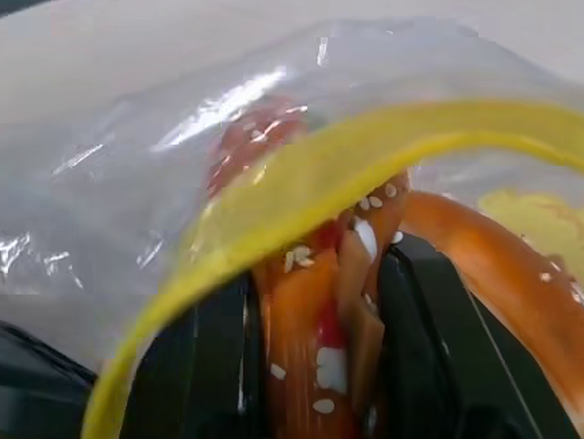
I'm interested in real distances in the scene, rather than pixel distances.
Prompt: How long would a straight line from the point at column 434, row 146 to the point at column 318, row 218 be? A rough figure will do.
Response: 0.03 m.

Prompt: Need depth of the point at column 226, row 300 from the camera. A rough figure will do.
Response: 0.07 m.

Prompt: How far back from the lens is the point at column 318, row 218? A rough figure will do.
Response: 0.07 m.

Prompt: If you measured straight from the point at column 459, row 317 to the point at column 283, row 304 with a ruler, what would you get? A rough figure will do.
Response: 0.02 m.

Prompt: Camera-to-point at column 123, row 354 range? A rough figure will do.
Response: 0.08 m.

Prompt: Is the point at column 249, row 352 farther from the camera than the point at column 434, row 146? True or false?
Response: False.

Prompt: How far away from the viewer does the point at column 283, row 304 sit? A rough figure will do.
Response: 0.07 m.

